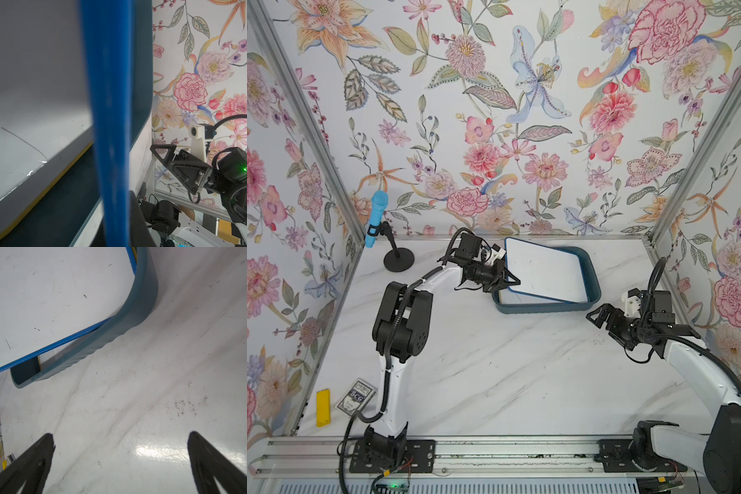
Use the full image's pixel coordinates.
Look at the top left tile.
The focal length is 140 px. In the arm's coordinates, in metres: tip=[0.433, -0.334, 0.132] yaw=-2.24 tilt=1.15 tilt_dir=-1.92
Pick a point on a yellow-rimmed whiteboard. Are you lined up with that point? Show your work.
Yellow-rimmed whiteboard: pixel (2, 149)
Spot straight below the gripper: (30, 166)
Error right in the picture ≈ -0.021 m
Error up in the picture ≈ 0.023 m
Picture right, in the arm's axes = (cos(yaw), sin(yaw)) = (cos(-2.24), sin(-2.24)) = (-0.620, -0.784)
Picture up, in the arm's axes = (-sin(yaw), cos(yaw)) = (0.784, -0.620)
Move = error right × picture right + error up × picture up = -0.021 × (-0.620, -0.784) + 0.023 × (0.784, -0.620) = (0.031, 0.002) m
Target = tip + move = (0.433, -0.334) + (0.031, 0.002) = (0.464, -0.332) m
Length of the move = √(0.031² + 0.002²) = 0.031 m
Lined up (within 0.02 m)? 0.031 ≥ 0.02, so no
